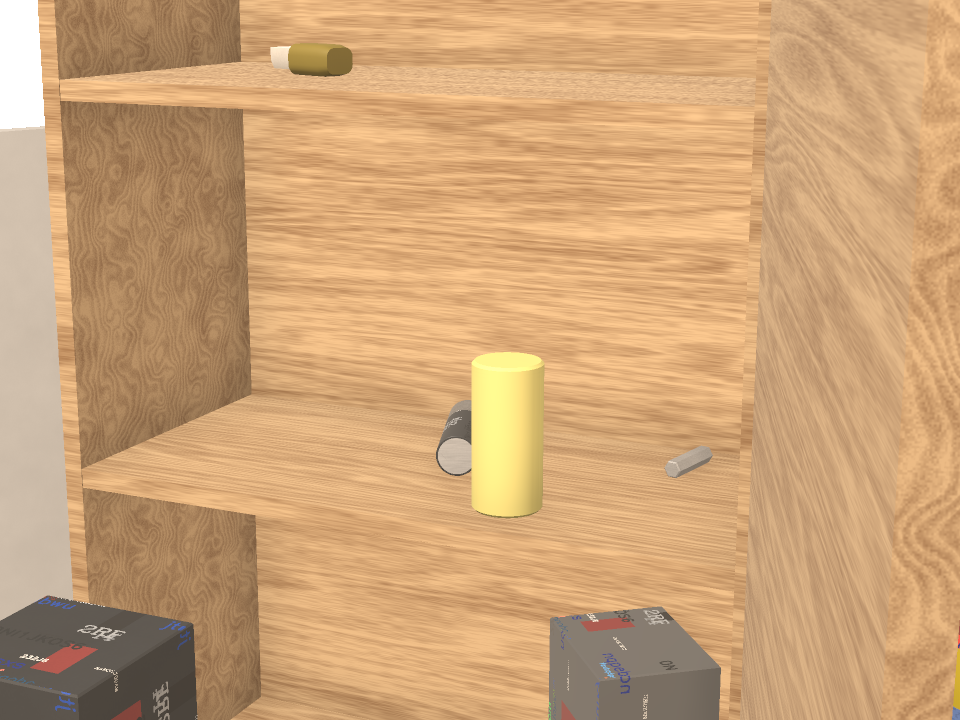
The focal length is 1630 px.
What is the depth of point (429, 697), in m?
0.97
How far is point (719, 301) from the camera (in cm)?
84.4
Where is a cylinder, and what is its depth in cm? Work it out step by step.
Position in the image: (507, 434)
Endpoints: (506, 517), (508, 352)
Size in the image = √((508 - 506)² + (517 - 352)²) = 165 px
Physical size ≈ 7.7 cm
Depth = focal length · physical size / size in the image = 1630 · 7.7 / 165 = 76.1 cm
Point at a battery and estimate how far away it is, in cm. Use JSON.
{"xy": [456, 441], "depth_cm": 81.7}
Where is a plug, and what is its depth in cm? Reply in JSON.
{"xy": [313, 59], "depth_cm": 80.6}
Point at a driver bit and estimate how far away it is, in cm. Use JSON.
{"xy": [688, 461], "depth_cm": 82.5}
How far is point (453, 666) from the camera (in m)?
0.96
